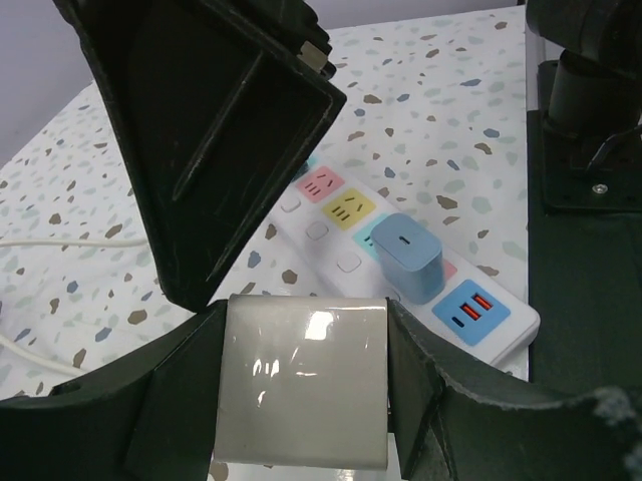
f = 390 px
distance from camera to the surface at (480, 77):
42.6 centimeters.
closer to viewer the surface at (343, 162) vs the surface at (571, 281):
The surface at (571, 281).
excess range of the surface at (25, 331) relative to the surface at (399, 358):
25.4 centimeters.
